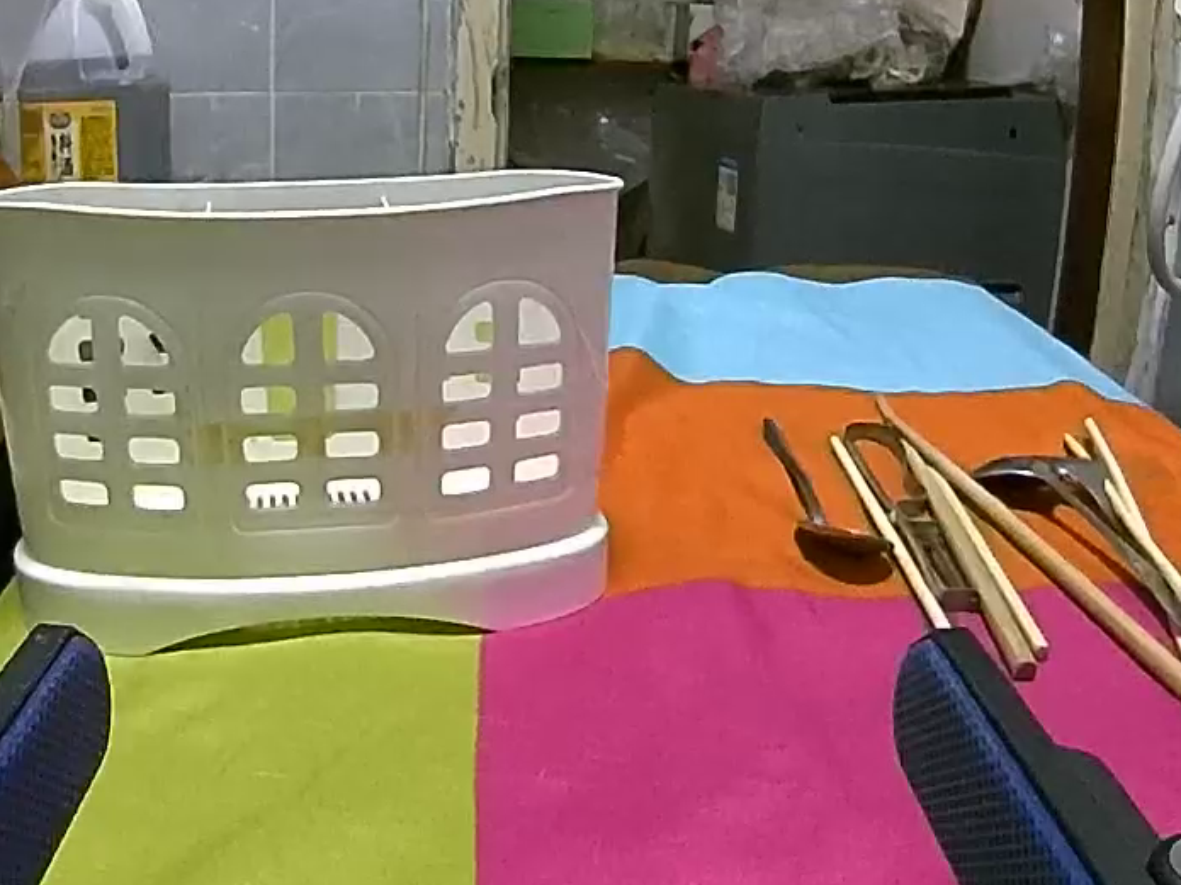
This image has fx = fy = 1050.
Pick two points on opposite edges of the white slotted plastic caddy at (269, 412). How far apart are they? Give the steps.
True size: about 17.5 cm
Edge pixels: (4, 420), (603, 402)
Apparent size = sqrt((603 - 4)^2 + (420 - 402)^2) = 599 px
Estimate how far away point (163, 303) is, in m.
0.26
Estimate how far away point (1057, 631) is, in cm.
28.8
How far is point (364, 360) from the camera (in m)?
0.27
